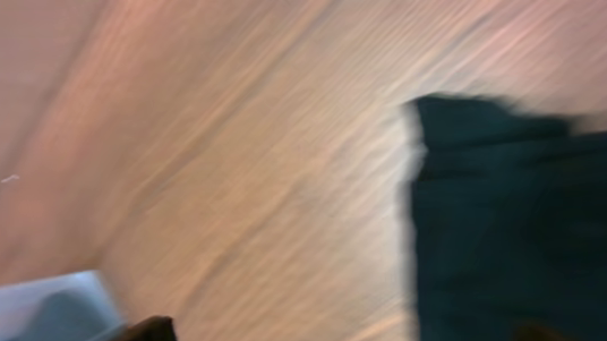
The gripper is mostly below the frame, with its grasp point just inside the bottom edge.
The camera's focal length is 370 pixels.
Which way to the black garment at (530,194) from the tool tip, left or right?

right

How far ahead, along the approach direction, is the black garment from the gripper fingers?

14.3 cm

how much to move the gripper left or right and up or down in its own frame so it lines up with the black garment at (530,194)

right 11.9 cm / down 2.1 cm

